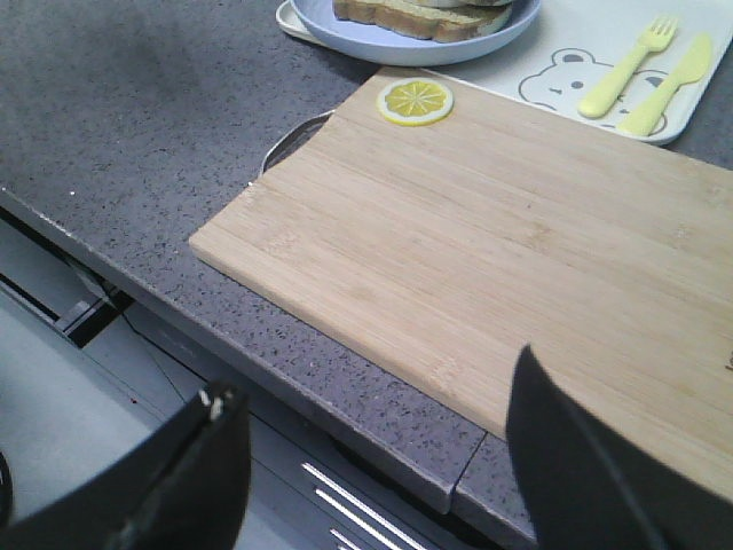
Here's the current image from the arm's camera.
Does the cutting board at pixel (481, 241) lie left or right of the jaws?
right

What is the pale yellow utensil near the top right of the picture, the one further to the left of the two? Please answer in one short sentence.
It is a pale yellow fork.

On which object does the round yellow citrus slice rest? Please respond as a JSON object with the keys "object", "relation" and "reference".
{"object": "yellow citrus slice", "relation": "on", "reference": "wooden board"}

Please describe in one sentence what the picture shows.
The picture shows a wooden board with a lemon slice on a dark speckled countertop, with a plate of bread and a pale yellow fork and knife on a white surface decorated with a bear behind it, and dark gripper fingers in the foreground.

Give the along-axis distance from the fingertip plane to the cutting board at pixel (481, 241). Answer in centimetres.
23.4 cm

